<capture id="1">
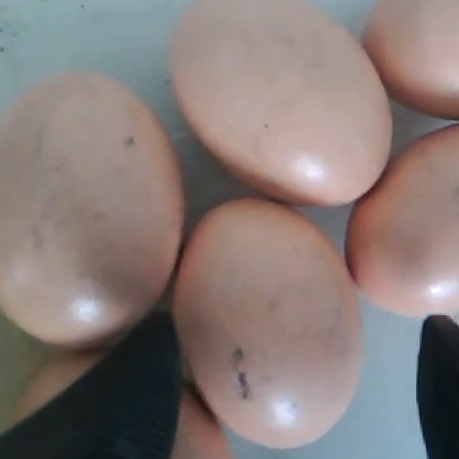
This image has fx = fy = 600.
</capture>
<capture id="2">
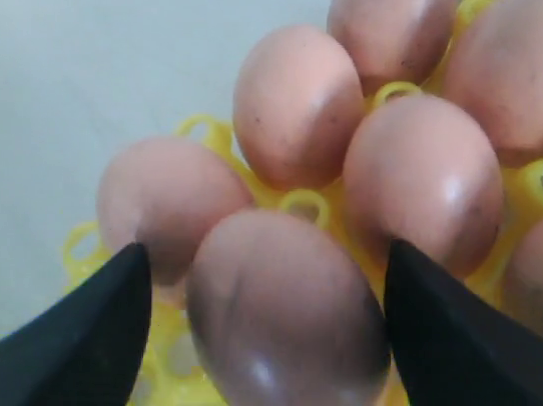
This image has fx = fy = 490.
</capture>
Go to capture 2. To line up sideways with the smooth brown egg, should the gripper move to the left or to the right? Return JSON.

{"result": "right"}

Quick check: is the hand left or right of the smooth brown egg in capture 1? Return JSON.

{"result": "right"}

